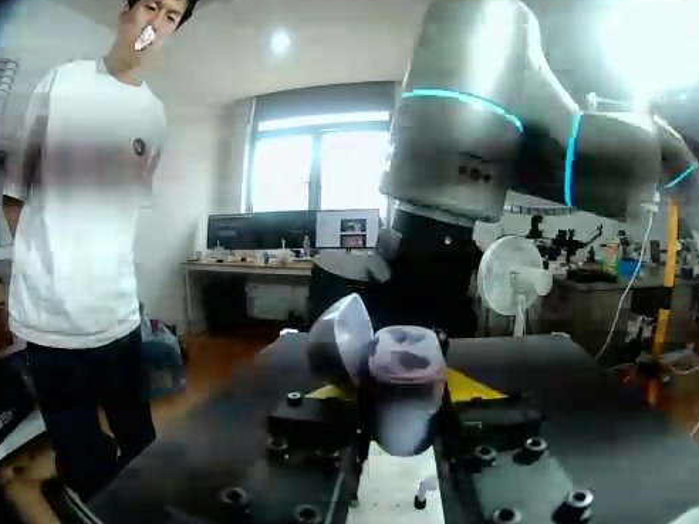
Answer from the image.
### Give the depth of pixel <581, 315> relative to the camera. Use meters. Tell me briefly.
Approximately 1.14 metres.

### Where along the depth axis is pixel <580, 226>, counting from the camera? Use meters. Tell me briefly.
Somewhere near 2.32 metres.

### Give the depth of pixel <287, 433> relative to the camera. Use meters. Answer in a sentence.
Pixel <287, 433> sits about 0.08 metres away.

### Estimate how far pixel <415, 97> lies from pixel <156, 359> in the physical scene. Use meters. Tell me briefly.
Best guess: 2.05 metres.

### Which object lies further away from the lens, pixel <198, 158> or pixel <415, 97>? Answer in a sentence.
My answer is pixel <198, 158>.

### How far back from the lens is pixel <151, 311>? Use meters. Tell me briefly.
Depth: 2.21 metres.

